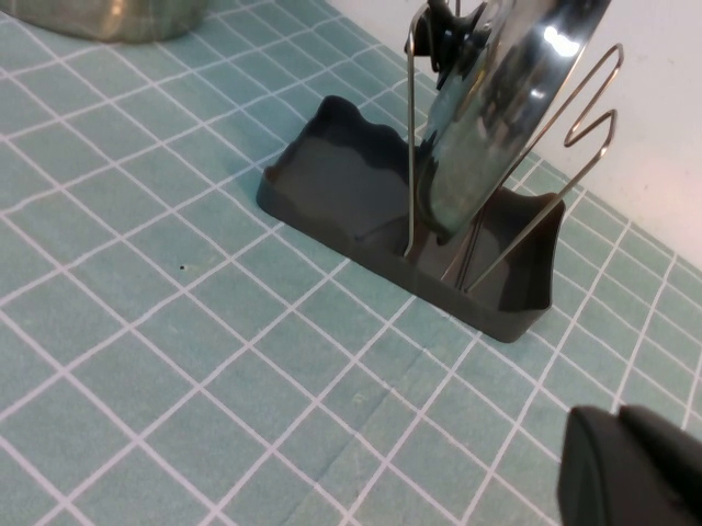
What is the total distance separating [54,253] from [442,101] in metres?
0.24

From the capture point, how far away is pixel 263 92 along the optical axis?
524mm

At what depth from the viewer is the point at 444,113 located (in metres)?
0.38

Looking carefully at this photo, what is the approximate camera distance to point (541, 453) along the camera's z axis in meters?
0.39

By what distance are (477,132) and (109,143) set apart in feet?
0.77

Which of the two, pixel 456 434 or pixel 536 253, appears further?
pixel 536 253

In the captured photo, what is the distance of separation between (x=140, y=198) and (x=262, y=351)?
12.5 cm

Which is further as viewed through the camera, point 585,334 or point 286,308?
point 585,334

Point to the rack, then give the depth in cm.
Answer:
(362,219), 47.3 cm

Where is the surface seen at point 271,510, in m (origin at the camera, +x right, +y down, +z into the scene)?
(-0.036, 0.109, 0.312)

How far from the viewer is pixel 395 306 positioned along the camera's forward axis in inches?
16.71

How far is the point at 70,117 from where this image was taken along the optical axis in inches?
16.91

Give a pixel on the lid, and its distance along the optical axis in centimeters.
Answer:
[495,98], 32.9 centimeters

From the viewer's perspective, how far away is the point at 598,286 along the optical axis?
0.52 m

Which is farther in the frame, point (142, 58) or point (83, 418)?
point (142, 58)

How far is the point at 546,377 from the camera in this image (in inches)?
17.01

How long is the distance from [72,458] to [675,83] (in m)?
0.51

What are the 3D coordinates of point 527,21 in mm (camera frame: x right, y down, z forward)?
(84, -121, 315)

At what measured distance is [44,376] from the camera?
0.32m
